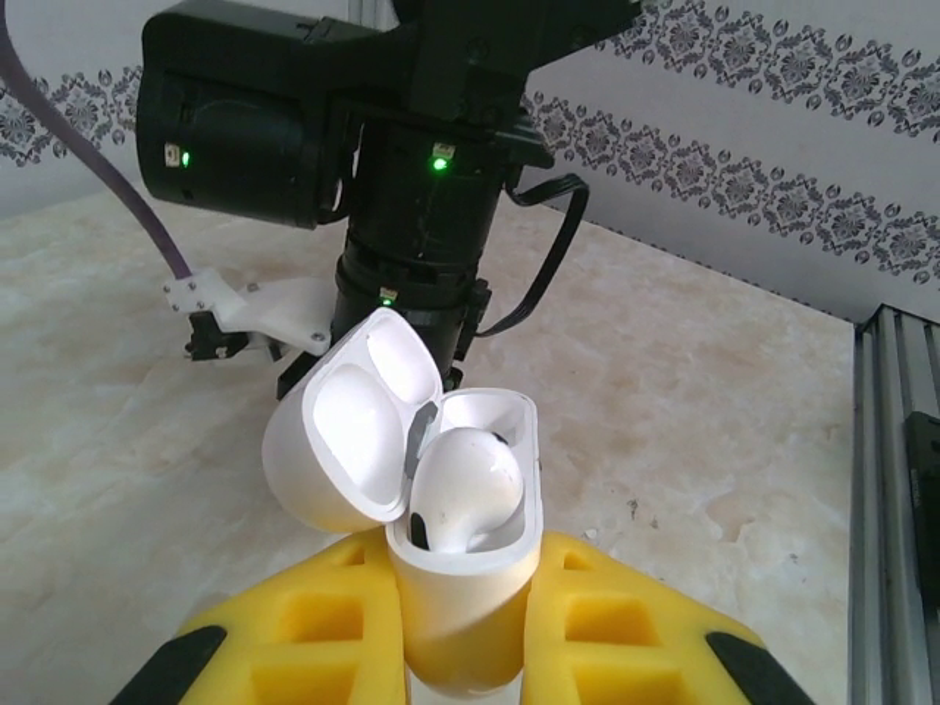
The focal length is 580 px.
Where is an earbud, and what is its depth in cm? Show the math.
Pixel: (467, 476)
Edge pixels: (411, 491), (522, 491)
Size in the image = 522 - 411 = 111 px
Real size ≈ 1.5 cm
Depth = focal length · real size / size in the image = 580 · 1.5 / 111 = 7.8 cm
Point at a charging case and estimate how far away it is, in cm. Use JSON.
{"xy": [347, 436], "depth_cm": 8.0}
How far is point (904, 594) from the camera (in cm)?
34.3
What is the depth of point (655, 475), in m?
0.387
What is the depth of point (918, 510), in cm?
39.6
